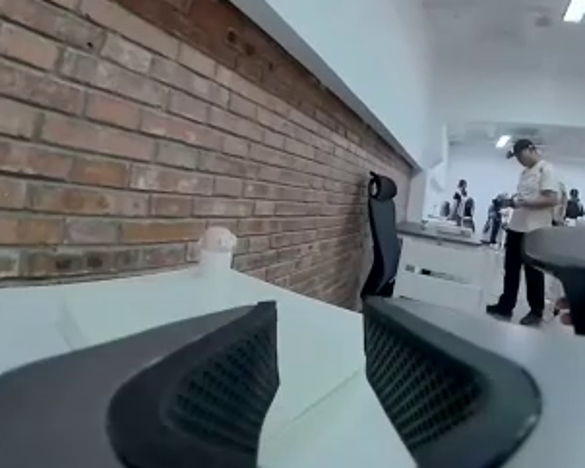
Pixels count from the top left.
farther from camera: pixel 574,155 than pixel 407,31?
Yes
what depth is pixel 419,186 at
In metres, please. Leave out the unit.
3.25
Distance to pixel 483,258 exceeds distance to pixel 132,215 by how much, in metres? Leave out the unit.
0.38
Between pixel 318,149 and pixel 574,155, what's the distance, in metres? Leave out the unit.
5.65
